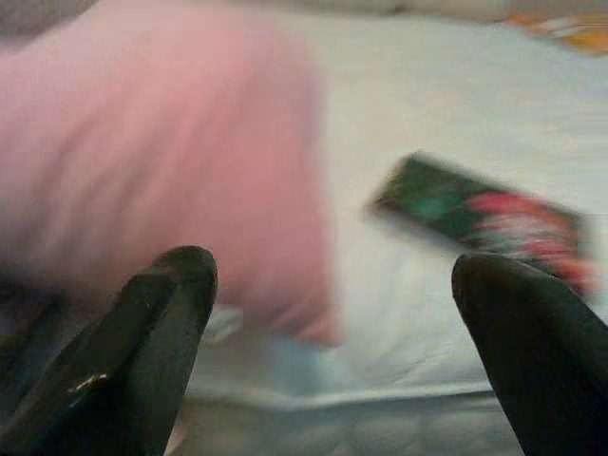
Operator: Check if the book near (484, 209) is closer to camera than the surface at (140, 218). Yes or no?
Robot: No.
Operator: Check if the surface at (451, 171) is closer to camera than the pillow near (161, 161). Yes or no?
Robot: No.
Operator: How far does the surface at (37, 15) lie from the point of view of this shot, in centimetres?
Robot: 35.0 cm.
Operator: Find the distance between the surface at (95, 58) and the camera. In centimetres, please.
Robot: 23.1 cm.
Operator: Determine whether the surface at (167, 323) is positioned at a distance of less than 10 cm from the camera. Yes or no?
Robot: Yes.
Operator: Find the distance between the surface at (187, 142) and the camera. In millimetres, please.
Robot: 220 mm.
